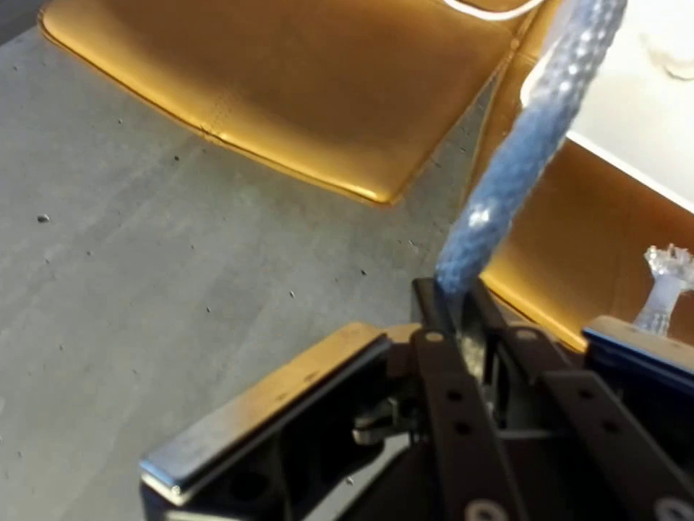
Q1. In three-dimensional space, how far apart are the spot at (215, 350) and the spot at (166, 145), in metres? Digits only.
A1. 0.251

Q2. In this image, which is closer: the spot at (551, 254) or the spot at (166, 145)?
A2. spot at (551, 254)

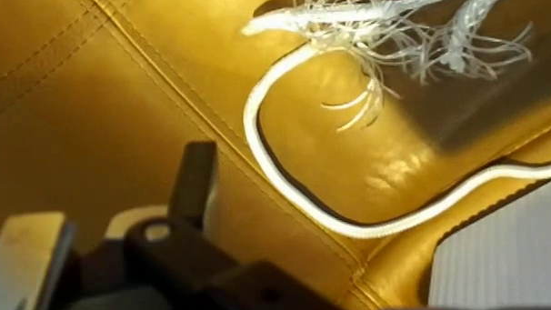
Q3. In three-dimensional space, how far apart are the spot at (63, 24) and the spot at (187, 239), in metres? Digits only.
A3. 0.276

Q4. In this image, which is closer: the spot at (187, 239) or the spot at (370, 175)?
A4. spot at (187, 239)

